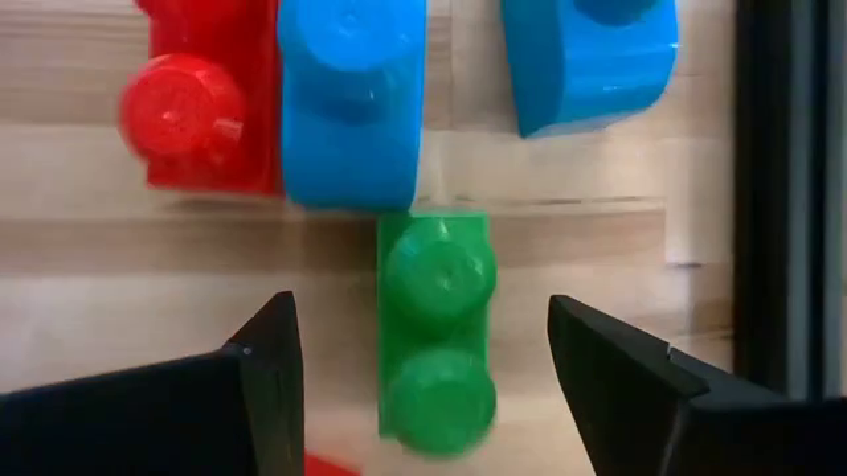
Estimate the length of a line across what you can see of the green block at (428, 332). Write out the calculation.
True size ≈ 2.8 cm
Edges: (377, 332), (487, 332)
Apparent size = 487 − 377 = 110 px
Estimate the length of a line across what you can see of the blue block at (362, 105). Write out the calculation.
True size ≈ 3.1 cm
Edges: (282, 105), (421, 105)
Apparent size = 421 − 282 = 139 px
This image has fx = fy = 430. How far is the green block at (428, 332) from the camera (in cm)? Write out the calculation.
Depth = focal length × true size ÷ apparent size = 430 × 2.8 ÷ 110 = 10.9 cm
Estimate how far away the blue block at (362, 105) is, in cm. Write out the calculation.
Depth = focal length × true size ÷ apparent size = 430 × 3.1 ÷ 139 = 9.6 cm
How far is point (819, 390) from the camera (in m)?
0.138
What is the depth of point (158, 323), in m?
0.129
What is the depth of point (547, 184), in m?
0.143
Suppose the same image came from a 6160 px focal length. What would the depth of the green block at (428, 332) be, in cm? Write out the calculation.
Depth = focal length × true size ÷ apparent size = 6160 × 2.8 ÷ 110 = 156.8 cm
